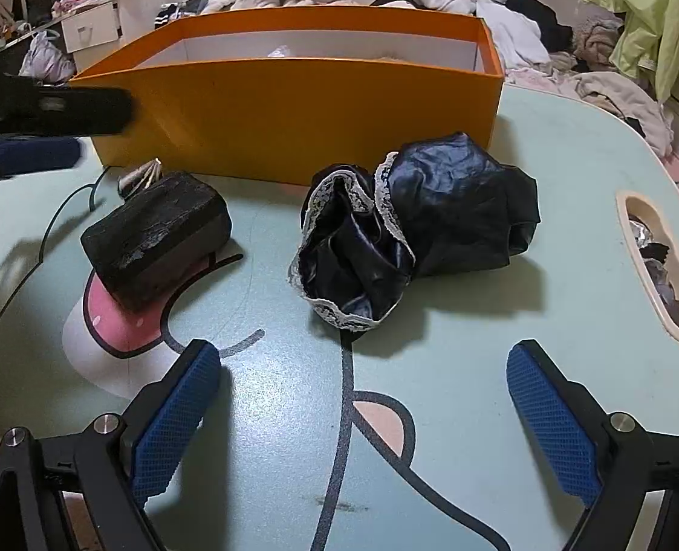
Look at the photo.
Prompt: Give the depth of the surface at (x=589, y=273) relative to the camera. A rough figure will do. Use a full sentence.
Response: From the viewpoint of this photo, the surface at (x=589, y=273) is 0.15 m away.

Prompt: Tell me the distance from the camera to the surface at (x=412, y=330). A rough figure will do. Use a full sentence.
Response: The distance from the camera to the surface at (x=412, y=330) comes out to 0.14 m.

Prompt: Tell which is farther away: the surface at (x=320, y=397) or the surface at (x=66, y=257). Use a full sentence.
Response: Of the surface at (x=320, y=397) and the surface at (x=66, y=257), the camera is farther from the surface at (x=66, y=257).

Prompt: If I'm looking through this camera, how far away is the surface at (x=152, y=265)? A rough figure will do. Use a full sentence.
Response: As far as I can tell, the surface at (x=152, y=265) is 0.13 m from the camera.

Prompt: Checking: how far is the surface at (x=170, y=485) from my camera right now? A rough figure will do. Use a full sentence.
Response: Along the camera's viewing axis, the surface at (x=170, y=485) is 0.10 m out.

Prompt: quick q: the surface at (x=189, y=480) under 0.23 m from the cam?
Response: Yes.

